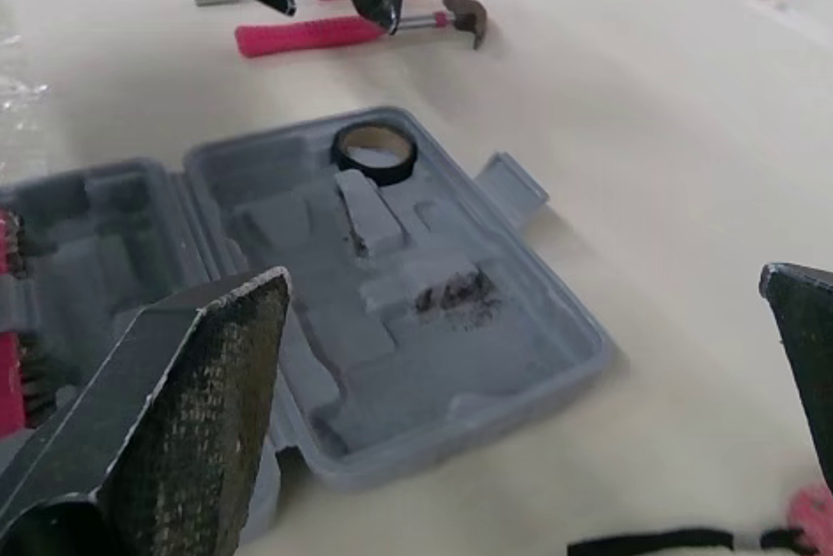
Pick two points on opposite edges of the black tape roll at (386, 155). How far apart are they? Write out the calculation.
Actual span ≈ 4.4 cm
Opposite edges: (337, 136), (414, 167)
Span in the image = √((414 − 337)² + (167 − 136)²) = 83 px
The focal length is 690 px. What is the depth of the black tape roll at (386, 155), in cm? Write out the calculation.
Distance = focal length × actual span ÷ span in the image = 690 × 4.4 ÷ 83 = 36.6 cm
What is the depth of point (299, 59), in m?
0.455
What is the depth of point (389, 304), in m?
0.281
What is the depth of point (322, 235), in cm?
31.4
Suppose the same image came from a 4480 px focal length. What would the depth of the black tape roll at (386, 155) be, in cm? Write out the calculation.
Distance = focal length × actual span ÷ span in the image = 4480 × 4.4 ÷ 83 = 237.5 cm
